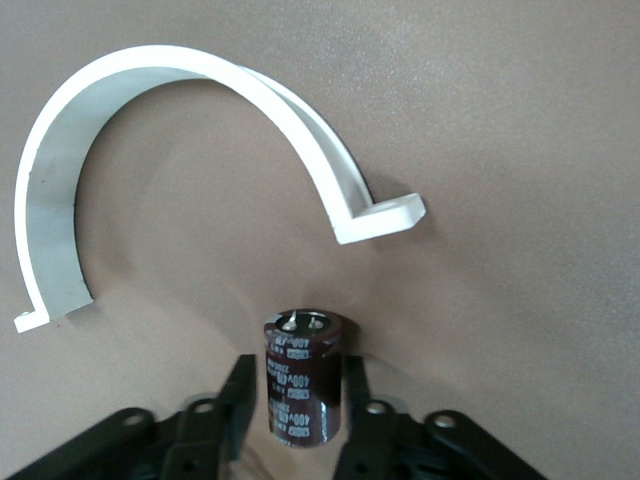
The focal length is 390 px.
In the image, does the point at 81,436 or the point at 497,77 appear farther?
the point at 497,77

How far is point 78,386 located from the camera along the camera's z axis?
0.222m

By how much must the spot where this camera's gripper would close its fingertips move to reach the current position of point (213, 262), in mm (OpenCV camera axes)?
(-39, -54, 9)

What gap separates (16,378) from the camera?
23.8 centimetres

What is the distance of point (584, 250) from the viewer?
5.04 inches

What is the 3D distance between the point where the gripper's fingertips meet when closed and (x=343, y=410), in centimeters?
2.1

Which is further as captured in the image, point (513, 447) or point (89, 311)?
point (89, 311)

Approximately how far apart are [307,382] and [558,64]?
0.131 m

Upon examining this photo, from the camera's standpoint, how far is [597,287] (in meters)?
0.129

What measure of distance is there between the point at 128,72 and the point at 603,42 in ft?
0.520

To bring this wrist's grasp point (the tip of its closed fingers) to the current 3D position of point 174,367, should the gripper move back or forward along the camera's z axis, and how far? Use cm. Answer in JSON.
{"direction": "forward", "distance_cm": 3.1}

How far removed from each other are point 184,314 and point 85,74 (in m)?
0.108

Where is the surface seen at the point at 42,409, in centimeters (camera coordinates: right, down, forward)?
(-17.3, 10.2, 23.7)

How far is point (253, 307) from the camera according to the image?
0.173 meters

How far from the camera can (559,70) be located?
0.390ft

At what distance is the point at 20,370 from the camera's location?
235 mm

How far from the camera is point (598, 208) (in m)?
0.124

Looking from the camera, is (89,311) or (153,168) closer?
(153,168)

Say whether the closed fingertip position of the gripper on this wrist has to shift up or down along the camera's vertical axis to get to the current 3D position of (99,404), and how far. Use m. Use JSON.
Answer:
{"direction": "down", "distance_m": 0.030}

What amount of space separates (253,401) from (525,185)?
130 mm

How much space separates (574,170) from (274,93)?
3.92 inches

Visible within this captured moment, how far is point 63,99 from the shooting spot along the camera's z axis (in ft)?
0.492

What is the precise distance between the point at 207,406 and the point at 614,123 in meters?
0.151

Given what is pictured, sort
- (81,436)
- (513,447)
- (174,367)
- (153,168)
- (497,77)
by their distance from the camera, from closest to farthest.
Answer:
(81,436) < (497,77) < (513,447) < (153,168) < (174,367)

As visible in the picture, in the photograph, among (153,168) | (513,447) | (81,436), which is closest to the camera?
(81,436)

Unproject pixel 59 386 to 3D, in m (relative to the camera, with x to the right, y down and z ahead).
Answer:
(-0.156, 0.084, 0.227)

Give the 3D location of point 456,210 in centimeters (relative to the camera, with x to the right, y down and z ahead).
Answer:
(4.7, -1.2, 13.7)
